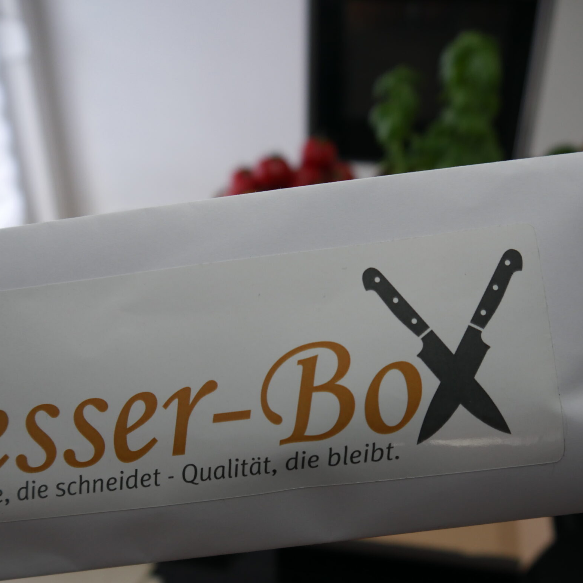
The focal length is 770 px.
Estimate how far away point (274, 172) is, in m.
1.026
